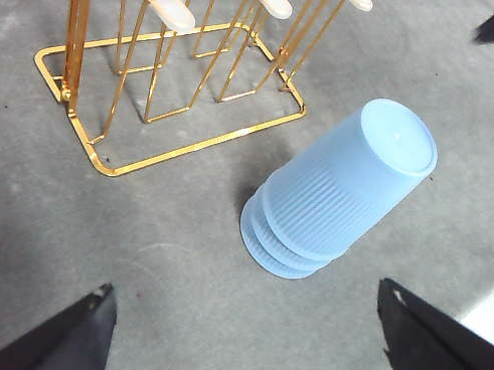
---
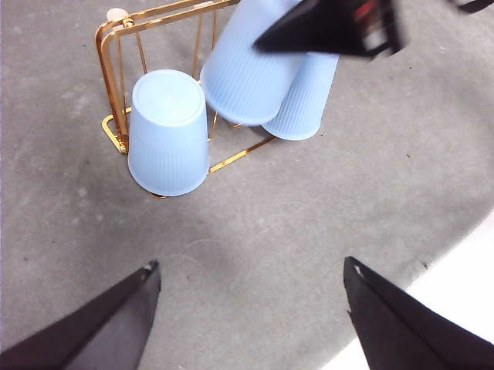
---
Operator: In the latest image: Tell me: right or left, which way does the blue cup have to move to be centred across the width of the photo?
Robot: Right
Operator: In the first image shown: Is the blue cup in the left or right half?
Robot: Right
